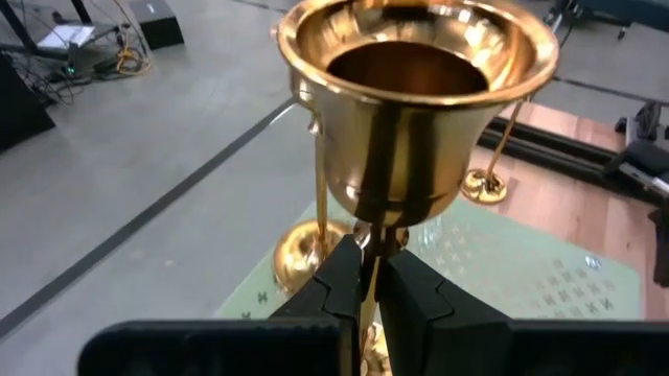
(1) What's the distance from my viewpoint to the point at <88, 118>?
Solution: It's roughly 6.6 feet from the lens.
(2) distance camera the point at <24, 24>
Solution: Its depth is about 8.1 feet.
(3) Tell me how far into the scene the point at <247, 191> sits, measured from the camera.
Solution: Somewhere near 5.2 feet.
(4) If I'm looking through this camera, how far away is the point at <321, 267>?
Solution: I'd say 0.3 feet.
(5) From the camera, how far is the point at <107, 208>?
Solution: Its depth is about 5.0 feet.
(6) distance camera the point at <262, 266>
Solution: Somewhere near 0.8 feet.
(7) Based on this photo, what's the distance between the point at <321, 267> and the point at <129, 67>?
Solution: About 9.6 feet, straight-line.
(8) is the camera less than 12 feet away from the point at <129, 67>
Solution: yes
